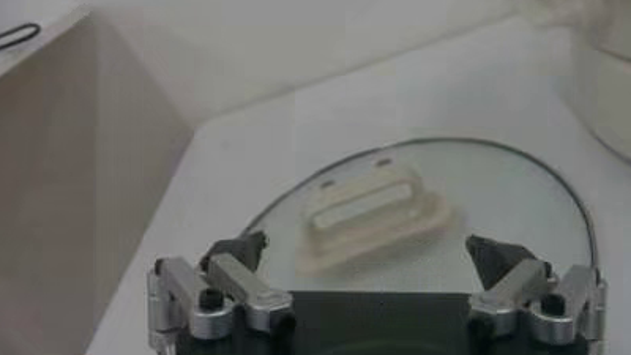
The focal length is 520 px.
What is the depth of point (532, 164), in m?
0.40
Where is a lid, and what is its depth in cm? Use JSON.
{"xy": [368, 229], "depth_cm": 34.2}
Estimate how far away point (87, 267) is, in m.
0.84
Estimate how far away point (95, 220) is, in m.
0.80
